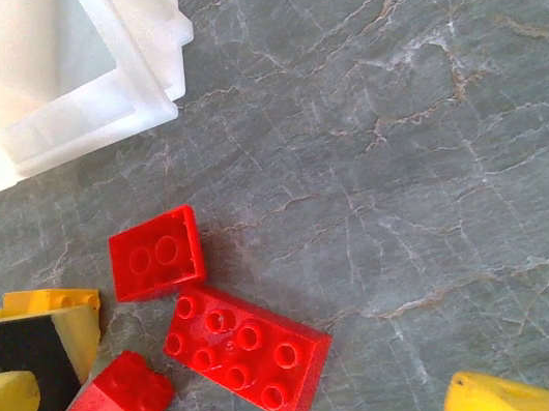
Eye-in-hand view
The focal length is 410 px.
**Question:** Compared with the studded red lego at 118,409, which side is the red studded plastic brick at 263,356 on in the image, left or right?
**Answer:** right

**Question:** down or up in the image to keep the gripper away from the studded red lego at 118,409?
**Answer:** up

